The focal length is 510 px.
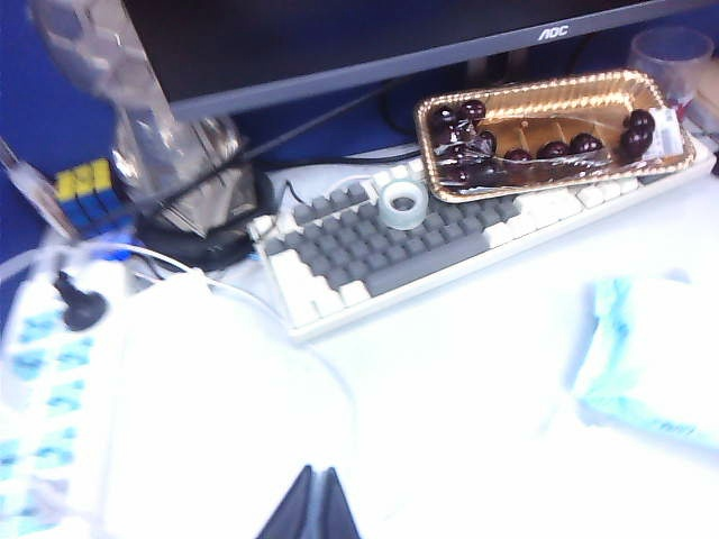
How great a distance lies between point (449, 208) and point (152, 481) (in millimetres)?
336

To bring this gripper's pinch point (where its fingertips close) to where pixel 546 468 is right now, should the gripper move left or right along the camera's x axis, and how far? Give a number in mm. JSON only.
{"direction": "right", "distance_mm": 133}

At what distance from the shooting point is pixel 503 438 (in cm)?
37.5

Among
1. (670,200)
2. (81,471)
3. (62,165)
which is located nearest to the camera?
(81,471)

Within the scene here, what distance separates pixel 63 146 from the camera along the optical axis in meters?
0.558

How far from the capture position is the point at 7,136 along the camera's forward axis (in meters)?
0.536

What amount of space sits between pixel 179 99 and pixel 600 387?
0.374 meters

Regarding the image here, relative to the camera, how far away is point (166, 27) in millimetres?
348

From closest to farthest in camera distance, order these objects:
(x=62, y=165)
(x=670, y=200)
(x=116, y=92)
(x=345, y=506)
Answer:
(x=345, y=506) < (x=116, y=92) < (x=670, y=200) < (x=62, y=165)

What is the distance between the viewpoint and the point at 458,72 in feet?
1.784

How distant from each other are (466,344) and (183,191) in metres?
0.295

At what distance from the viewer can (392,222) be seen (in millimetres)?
472

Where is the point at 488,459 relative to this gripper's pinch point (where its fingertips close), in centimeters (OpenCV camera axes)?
(9.4, 9.7, 27.1)

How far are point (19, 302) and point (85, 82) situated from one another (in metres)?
0.219

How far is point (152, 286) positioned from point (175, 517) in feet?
0.750

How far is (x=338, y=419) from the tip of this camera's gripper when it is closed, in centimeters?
31.6

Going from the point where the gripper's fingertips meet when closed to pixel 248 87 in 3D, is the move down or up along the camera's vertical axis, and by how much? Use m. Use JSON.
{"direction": "up", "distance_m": 0.178}

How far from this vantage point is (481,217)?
1.551 ft

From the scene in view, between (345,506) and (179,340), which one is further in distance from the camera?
(179,340)

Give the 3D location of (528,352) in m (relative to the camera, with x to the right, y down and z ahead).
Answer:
(0.131, 0.067, 0.419)

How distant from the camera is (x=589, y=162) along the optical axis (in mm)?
466

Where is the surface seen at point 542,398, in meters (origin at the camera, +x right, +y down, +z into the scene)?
(0.132, 0.098, 0.392)

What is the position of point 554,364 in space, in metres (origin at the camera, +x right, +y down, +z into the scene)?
(0.148, 0.075, 0.409)

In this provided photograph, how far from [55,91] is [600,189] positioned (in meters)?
0.541

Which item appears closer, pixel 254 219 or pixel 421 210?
pixel 421 210

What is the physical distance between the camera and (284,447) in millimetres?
390

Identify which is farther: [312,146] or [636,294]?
[312,146]
